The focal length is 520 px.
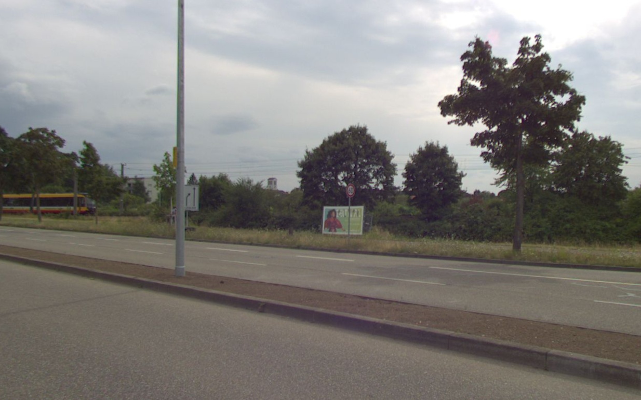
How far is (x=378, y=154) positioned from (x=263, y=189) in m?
13.1

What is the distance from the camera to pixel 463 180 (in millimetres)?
54908

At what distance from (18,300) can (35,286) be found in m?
2.13

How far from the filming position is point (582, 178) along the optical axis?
50111 millimetres

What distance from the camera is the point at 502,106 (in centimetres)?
1907

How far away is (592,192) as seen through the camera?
4759cm

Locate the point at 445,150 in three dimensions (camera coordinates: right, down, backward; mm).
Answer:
(13442, -5200, -54720)

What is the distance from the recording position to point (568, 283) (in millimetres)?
12568

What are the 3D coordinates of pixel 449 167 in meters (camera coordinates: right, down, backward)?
(13.71, -3.31, -54.13)

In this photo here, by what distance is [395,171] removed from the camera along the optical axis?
183ft

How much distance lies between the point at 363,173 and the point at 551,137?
3539cm

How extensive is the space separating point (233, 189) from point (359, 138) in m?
14.5

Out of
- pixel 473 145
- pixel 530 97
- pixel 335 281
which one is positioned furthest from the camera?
pixel 473 145

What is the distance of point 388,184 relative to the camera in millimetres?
54842

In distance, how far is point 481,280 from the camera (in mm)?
12986

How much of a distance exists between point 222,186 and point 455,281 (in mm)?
51704

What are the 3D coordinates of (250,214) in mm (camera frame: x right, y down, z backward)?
(-7318, 1430, -55383)

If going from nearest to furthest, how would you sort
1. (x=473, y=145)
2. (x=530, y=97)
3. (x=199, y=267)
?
1. (x=199, y=267)
2. (x=530, y=97)
3. (x=473, y=145)

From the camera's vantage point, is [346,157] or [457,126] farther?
[346,157]

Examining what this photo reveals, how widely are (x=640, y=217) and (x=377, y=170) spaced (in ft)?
81.0

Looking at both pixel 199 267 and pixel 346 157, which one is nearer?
pixel 199 267

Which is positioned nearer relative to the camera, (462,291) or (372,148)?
(462,291)

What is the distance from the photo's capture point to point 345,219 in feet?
106
